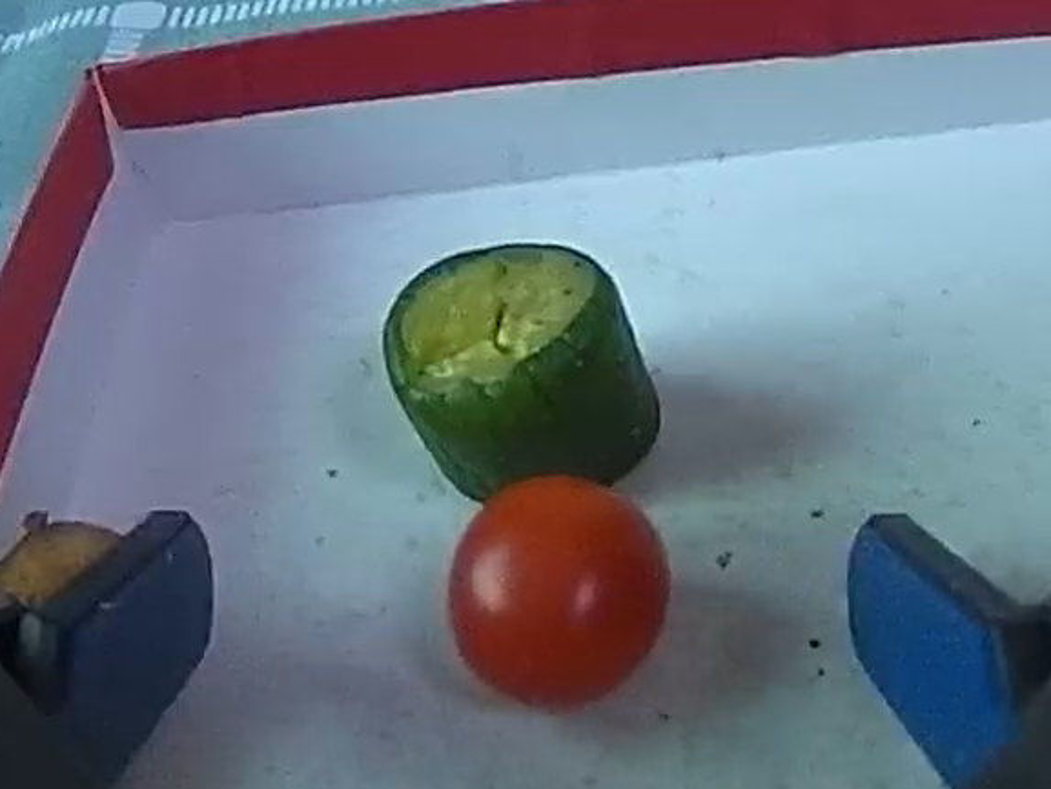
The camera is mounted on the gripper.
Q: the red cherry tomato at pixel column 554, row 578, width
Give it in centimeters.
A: approximately 2.5 centimeters
